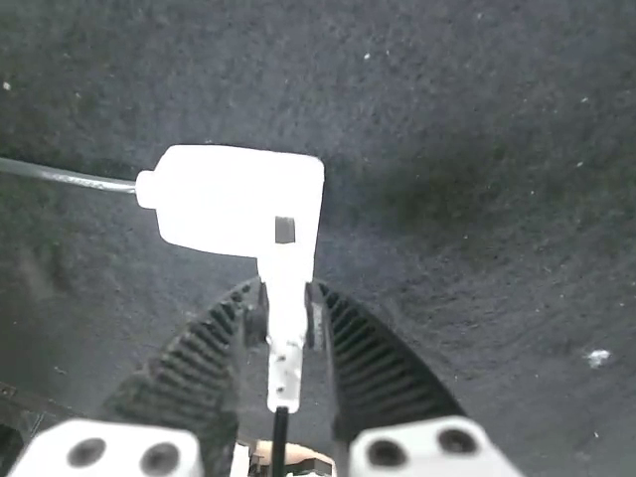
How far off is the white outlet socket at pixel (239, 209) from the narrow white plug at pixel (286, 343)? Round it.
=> My estimate is 4cm.
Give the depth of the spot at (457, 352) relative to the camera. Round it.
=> Maybe 19cm.
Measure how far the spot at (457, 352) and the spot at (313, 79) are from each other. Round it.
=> 13cm
